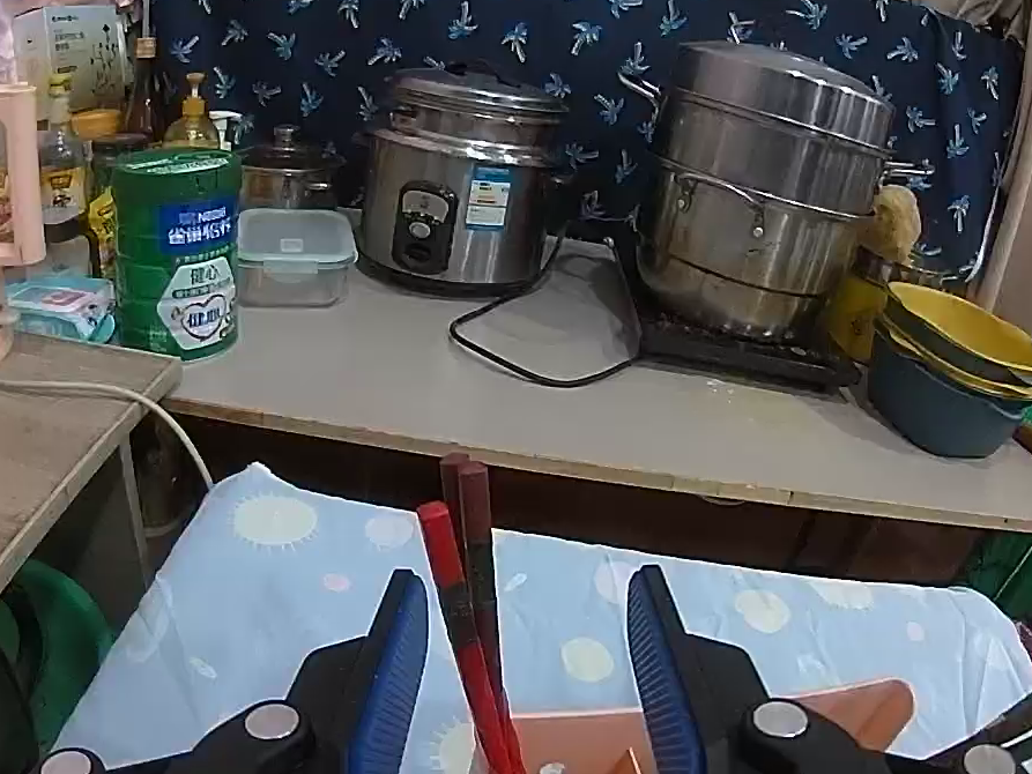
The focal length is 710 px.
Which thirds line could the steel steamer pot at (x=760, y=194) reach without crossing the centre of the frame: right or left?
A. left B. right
B.
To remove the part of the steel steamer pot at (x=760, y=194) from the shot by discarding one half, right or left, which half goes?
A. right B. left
A.
